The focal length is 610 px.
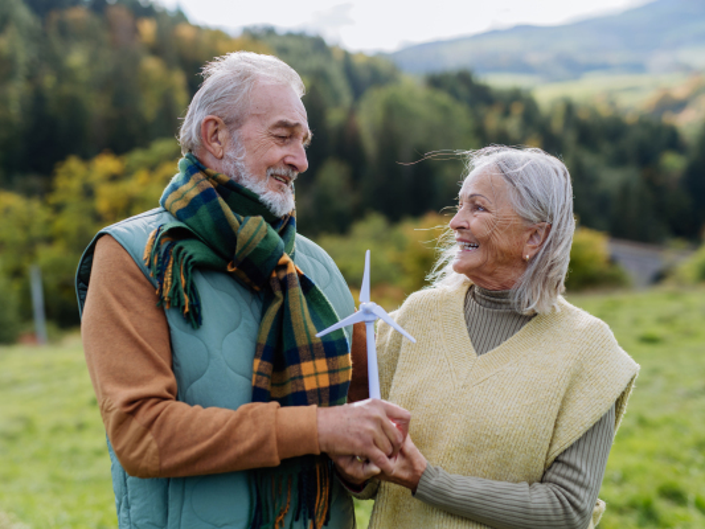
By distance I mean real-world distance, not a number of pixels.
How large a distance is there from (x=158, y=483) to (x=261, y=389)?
18.1 inches

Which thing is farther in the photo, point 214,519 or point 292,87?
point 292,87

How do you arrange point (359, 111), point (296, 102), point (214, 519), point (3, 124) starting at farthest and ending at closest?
point (359, 111) → point (3, 124) → point (296, 102) → point (214, 519)

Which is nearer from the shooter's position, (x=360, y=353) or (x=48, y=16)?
(x=360, y=353)

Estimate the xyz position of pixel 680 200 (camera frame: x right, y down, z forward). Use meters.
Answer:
(39.75, -7.78, 74.10)

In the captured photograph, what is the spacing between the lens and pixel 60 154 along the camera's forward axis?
61784 mm

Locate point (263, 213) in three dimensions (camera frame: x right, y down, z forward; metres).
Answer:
(-0.34, -0.20, 2.36)

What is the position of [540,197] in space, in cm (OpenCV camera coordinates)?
(78, -28, 254)

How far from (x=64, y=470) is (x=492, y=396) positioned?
725 centimetres

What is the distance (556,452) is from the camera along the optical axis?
2.30m

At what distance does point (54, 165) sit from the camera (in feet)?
201

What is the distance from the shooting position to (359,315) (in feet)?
6.95

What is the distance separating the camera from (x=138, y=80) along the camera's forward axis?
68943mm

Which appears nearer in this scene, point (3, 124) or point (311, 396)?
point (311, 396)

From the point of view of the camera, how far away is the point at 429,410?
8.24 feet

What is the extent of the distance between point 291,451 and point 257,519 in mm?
362

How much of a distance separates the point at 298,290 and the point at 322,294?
0.14m

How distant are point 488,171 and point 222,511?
5.50 ft

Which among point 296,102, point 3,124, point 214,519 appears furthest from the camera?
point 3,124

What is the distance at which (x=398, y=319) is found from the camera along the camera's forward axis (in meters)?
2.83

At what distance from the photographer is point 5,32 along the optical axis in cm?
6840

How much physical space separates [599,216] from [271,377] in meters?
75.8

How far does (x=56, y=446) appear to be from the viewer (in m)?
9.12
